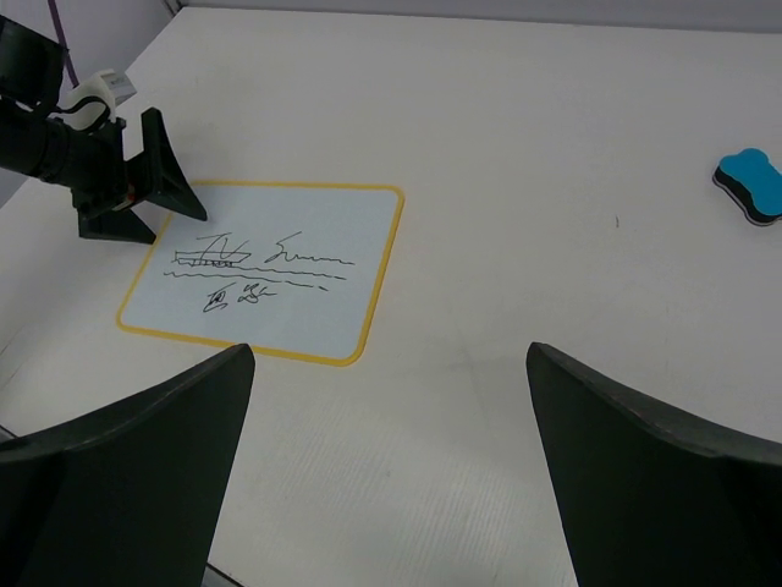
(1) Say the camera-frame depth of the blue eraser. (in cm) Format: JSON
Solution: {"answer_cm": 42.5}
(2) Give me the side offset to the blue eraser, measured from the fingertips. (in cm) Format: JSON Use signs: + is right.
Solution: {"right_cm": 32.0}
